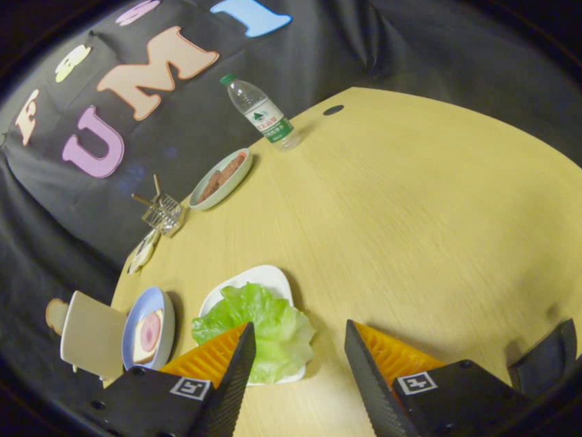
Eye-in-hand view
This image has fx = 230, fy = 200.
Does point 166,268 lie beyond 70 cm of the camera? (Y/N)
N.
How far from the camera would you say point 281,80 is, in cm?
The depth is 59.8 cm.
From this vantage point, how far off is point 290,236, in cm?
27.5 cm from the camera.
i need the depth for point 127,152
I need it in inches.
25.9 in from the camera.
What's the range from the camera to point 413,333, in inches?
The camera is 4.8 in from point 413,333.
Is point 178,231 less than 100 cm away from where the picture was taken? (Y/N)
Y.
